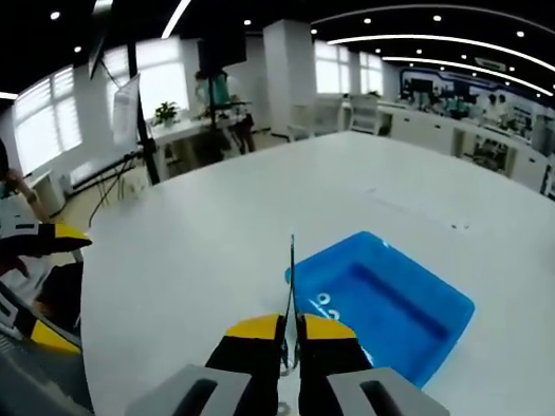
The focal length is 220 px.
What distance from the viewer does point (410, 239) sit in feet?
1.013

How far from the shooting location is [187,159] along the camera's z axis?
114.60 inches

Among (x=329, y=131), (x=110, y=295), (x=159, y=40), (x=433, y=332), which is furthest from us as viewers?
(x=159, y=40)

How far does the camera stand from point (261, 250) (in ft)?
1.064

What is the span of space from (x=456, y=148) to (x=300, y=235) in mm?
2697

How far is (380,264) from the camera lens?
241mm

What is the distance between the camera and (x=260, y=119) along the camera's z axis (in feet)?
15.210

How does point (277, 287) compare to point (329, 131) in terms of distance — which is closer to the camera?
point (277, 287)

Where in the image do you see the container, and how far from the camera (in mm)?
(392,301), 215 mm

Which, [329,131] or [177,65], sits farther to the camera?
[177,65]

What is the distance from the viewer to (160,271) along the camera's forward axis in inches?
11.58

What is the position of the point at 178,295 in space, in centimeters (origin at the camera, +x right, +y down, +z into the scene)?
(-13.0, 11.3, 25.6)

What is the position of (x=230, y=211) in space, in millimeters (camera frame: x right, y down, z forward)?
(-91, 7, 432)

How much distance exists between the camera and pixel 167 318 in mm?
223

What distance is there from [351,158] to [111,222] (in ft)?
2.301

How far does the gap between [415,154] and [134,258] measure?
886mm

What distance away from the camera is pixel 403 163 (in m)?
0.615

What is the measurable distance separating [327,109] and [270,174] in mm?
2165

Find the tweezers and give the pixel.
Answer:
(292,279)
